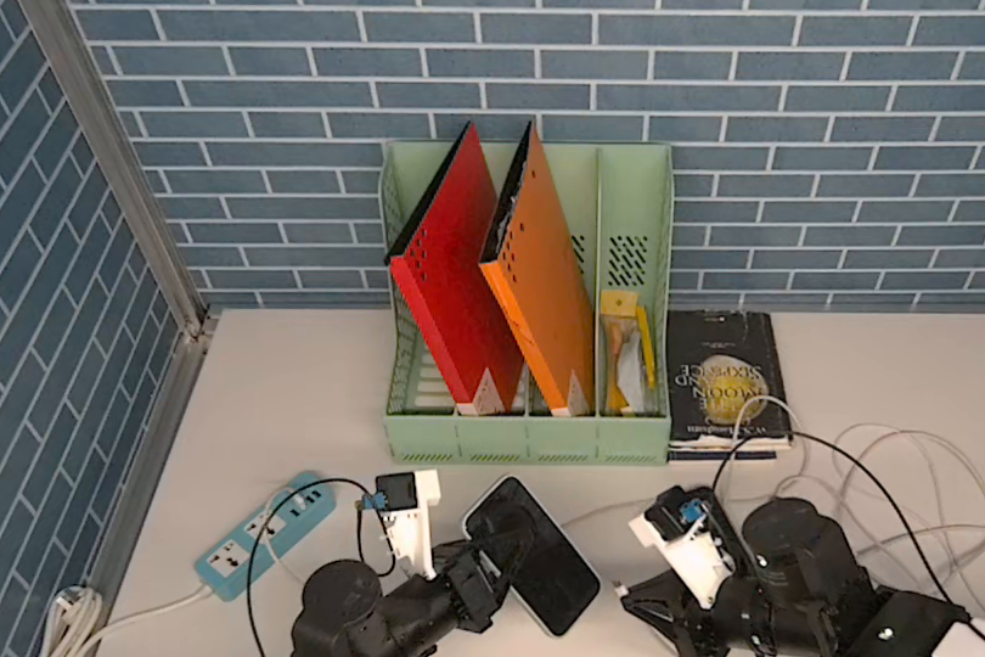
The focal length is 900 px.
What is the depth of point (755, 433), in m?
1.070
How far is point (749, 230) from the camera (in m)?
1.154
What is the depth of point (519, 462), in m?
1.064
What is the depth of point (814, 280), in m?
1.238
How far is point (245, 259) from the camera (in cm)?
121.1
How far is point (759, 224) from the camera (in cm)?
115.6
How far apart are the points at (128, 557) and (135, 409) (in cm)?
21.6
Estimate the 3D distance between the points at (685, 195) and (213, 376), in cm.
65.5
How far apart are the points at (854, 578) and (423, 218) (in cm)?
52.9
